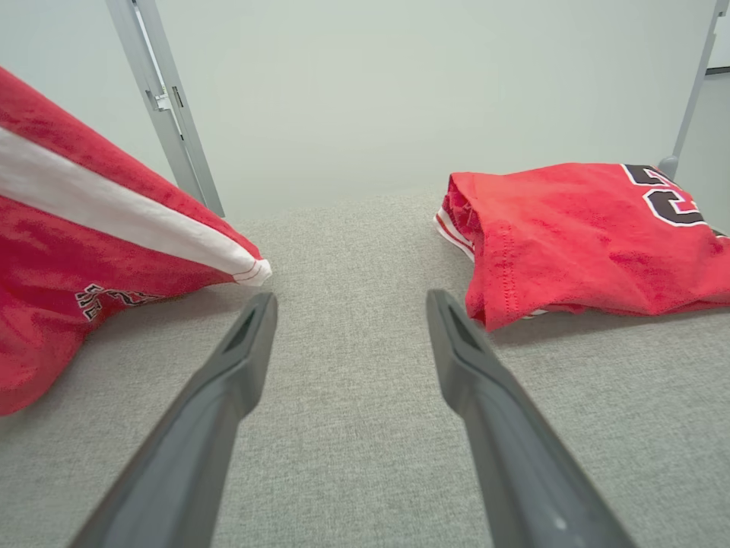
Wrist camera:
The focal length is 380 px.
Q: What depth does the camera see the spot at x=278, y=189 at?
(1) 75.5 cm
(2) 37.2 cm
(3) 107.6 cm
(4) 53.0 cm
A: 1
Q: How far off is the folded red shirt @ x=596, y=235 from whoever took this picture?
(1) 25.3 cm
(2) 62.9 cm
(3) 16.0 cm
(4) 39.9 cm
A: 1
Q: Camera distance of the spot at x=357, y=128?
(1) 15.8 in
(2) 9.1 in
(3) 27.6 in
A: 3
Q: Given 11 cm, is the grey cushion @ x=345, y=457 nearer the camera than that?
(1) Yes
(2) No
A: 2
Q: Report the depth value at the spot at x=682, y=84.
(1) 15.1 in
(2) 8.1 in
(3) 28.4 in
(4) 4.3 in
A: 3
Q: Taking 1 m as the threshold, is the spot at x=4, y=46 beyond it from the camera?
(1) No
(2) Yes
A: 1
